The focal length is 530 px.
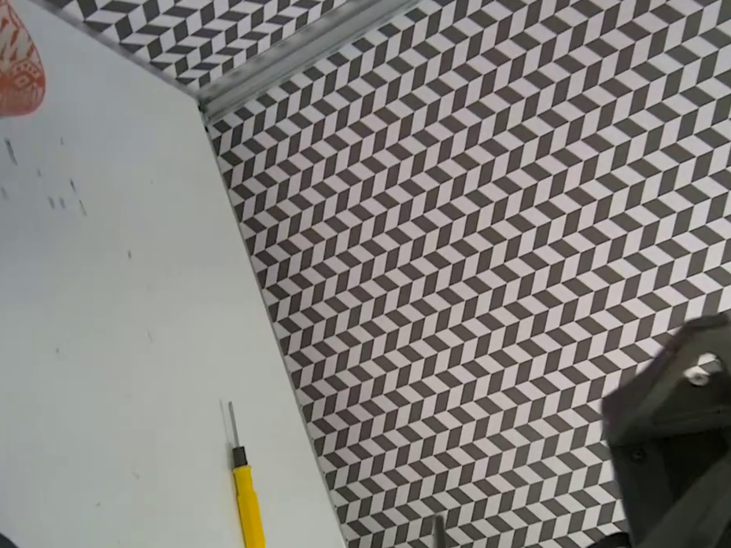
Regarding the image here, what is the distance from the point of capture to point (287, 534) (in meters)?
0.60

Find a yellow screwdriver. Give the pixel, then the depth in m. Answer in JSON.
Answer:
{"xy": [247, 512], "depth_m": 0.531}

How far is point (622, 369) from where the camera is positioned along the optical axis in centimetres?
65.3

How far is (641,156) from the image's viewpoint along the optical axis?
65.8 cm

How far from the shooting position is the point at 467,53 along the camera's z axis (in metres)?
0.72

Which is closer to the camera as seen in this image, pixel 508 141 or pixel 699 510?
pixel 699 510

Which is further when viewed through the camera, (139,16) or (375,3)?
(375,3)

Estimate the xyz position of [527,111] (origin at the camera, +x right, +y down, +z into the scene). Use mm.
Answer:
(214, -193, 699)

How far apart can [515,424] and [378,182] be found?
1.197 feet

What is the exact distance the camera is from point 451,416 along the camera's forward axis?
0.71m

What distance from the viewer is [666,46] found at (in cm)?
65.6

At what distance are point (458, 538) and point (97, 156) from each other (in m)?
0.63

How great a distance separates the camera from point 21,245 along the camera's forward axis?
425mm

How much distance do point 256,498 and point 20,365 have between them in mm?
272

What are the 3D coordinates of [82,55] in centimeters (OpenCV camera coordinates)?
(-30.5, -21.8, 60.8)

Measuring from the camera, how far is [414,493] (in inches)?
28.54

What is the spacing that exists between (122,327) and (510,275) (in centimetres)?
46.8

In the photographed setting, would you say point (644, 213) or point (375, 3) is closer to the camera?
point (644, 213)
